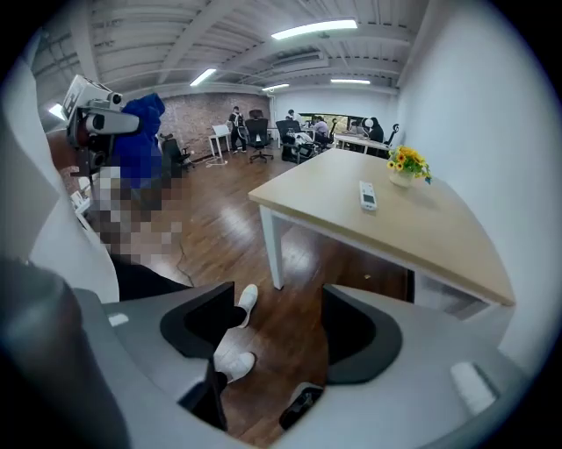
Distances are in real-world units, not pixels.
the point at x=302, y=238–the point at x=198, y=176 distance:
2.8 m
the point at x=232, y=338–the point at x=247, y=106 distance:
6.7 m
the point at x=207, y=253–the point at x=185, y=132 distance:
4.3 m
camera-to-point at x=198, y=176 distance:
2.6 m
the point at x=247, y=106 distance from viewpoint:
4.4 m
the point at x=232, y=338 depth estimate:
0.6 m
